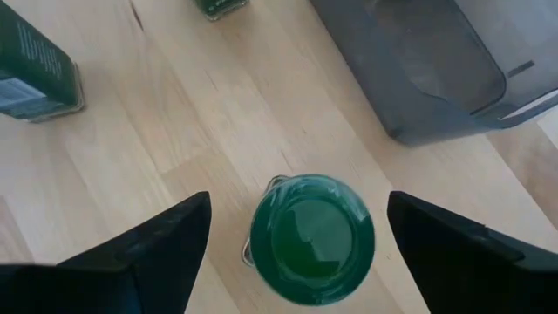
I need to point straight at the green-lidded spice jar located at <41, 92>. How much left/right, how much up/down?
[1] 0.153m left, then 0.033m down
[2] 0.153m left, then 0.033m up
[3] 0.153m right, then 0.033m up
[4] 0.153m right, then 0.033m down
Answer: 2
How far ahead of your fingertips is the green-lidded spice jar located at <41, 92>, counting only the way the gripper faces?
[1] 0.158m
[2] 0.075m
Answer: 2
